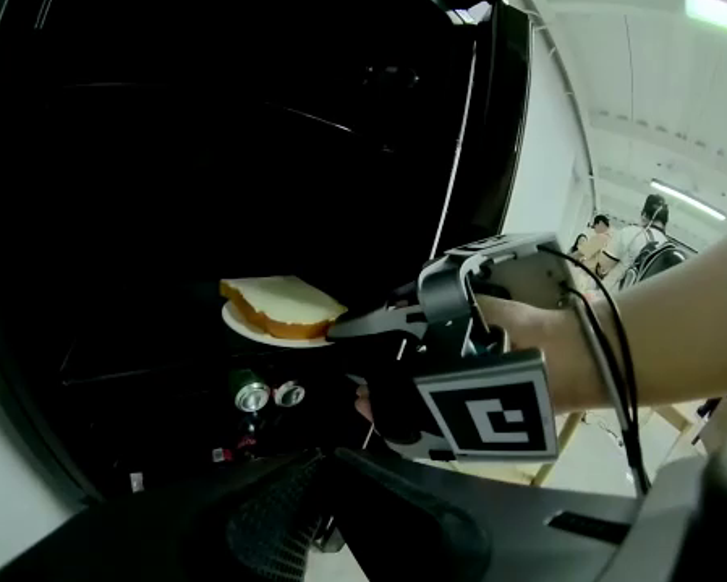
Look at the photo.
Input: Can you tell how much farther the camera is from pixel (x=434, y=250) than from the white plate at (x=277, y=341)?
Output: 3.8 centimeters
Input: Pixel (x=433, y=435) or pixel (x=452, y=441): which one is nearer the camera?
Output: Pixel (x=452, y=441)
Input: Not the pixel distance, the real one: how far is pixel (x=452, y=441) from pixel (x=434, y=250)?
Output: 17.7 centimeters
